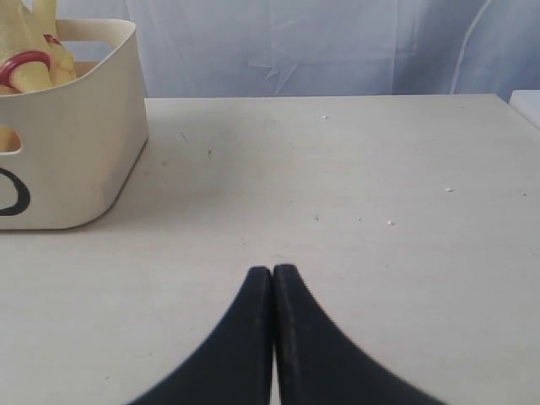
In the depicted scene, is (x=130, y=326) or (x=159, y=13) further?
(x=159, y=13)

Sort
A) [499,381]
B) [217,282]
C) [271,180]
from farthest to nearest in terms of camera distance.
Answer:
[271,180] > [217,282] > [499,381]

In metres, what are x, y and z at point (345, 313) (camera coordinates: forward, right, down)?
(0.331, 0.061, 0.102)

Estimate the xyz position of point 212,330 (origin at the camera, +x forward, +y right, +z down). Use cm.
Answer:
(32.0, -4.4, 11.1)

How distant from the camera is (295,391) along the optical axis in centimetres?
6.3

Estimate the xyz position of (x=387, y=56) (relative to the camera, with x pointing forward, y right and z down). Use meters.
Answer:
(0.776, 0.220, -0.240)

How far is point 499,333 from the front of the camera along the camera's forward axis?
315mm

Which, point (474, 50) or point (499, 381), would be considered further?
point (474, 50)

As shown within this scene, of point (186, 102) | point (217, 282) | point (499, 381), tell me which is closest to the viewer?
point (499, 381)

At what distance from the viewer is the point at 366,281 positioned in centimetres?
35.9

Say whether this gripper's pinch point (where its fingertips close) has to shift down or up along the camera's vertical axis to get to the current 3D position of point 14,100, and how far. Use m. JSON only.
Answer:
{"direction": "up", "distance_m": 0.099}

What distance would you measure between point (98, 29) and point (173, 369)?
43.0 centimetres

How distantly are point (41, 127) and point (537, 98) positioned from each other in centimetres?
66.9

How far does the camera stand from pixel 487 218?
429 millimetres

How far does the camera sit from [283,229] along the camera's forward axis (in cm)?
41.7

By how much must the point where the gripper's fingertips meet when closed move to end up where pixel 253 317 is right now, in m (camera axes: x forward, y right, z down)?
(-0.032, -0.005, -0.006)

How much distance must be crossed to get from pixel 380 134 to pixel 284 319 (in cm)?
53.1

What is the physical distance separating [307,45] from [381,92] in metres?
0.175

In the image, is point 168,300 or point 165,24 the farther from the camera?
point 165,24

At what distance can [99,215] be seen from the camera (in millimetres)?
430

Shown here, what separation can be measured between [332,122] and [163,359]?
0.422m

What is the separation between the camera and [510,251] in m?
0.388

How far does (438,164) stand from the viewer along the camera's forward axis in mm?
516

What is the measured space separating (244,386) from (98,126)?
37.8cm

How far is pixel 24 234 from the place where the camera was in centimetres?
41.5

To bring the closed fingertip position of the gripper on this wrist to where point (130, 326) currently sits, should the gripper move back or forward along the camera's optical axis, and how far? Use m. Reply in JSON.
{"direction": "forward", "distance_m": 0.205}

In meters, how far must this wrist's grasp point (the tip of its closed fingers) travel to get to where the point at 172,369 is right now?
0.211
